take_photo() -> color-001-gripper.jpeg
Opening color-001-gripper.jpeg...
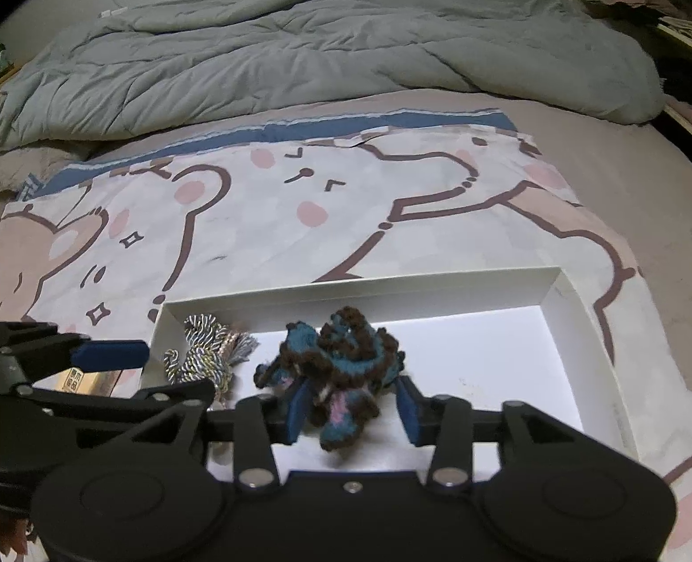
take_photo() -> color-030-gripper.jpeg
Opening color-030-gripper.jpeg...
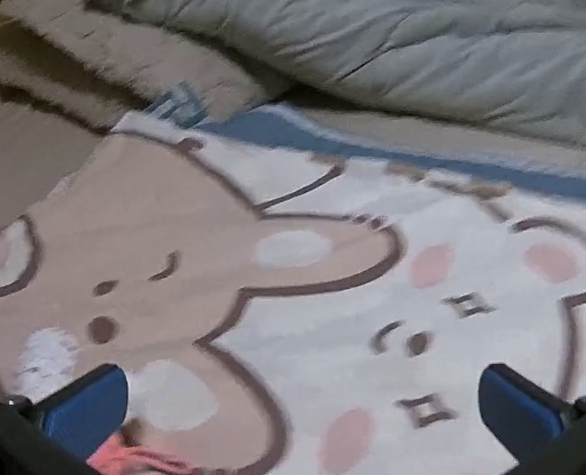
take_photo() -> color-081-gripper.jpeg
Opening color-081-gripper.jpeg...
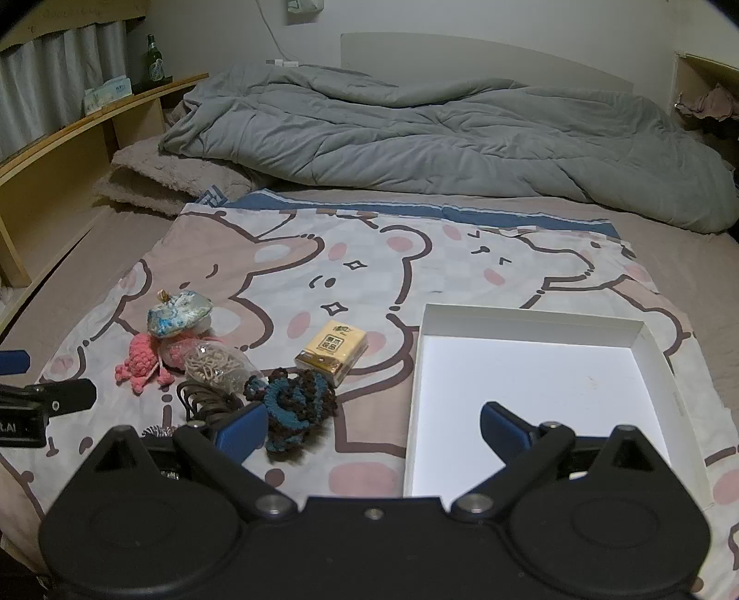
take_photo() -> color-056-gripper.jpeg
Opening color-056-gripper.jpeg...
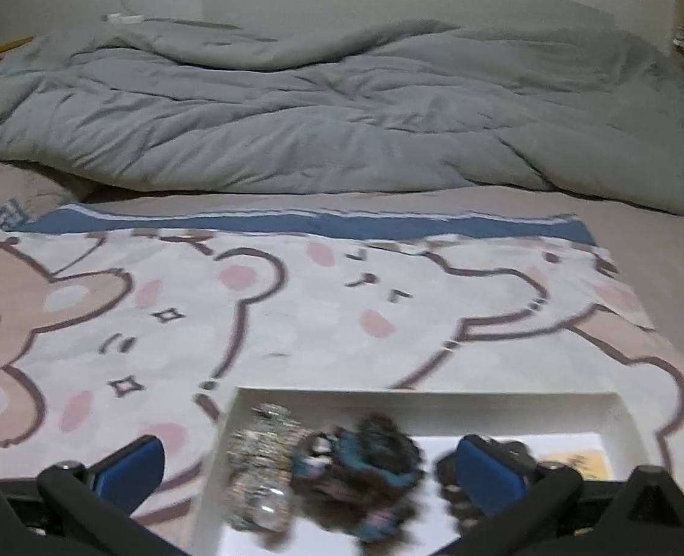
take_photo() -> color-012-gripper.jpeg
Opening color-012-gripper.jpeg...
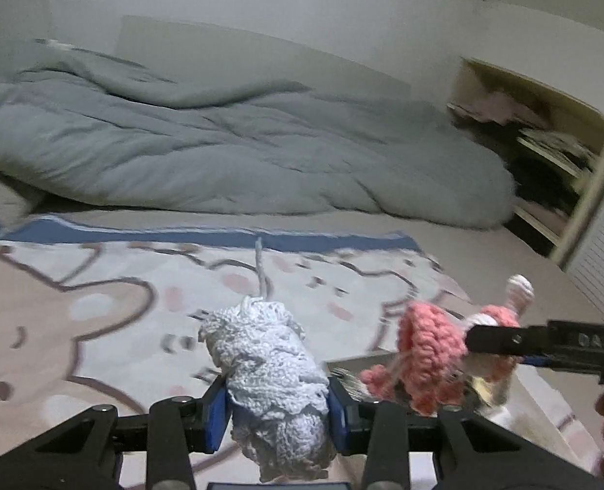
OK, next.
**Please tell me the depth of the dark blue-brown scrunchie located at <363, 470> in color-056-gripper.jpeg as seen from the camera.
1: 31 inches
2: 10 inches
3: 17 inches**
2

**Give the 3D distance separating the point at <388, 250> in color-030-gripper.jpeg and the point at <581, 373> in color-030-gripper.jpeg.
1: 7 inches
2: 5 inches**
1

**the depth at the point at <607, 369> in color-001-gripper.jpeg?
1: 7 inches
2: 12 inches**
1

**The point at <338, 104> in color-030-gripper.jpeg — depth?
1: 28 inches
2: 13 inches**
1

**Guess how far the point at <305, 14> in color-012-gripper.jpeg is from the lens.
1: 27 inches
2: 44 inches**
2

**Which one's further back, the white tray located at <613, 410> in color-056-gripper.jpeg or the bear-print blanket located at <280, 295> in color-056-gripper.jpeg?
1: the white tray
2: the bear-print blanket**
2

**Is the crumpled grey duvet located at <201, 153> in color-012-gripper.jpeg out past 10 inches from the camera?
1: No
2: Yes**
2

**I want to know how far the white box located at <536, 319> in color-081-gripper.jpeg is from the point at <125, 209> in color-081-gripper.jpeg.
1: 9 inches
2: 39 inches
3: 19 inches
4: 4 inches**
2

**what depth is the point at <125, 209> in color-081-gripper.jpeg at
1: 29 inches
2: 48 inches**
1

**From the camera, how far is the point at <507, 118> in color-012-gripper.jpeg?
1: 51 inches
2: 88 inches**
1

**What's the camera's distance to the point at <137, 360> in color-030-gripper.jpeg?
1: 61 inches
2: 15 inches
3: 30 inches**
2

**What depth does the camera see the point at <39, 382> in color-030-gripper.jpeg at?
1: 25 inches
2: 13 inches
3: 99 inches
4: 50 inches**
2

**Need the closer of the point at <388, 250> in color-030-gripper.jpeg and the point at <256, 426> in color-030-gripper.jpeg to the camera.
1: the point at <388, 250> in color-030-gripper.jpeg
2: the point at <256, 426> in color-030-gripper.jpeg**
2

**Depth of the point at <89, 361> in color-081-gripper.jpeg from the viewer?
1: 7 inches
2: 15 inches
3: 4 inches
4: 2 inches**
2

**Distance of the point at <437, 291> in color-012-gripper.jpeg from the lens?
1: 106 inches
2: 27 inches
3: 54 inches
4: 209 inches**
2

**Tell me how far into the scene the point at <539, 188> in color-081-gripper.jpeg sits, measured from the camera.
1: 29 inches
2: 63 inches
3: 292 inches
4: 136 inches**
1

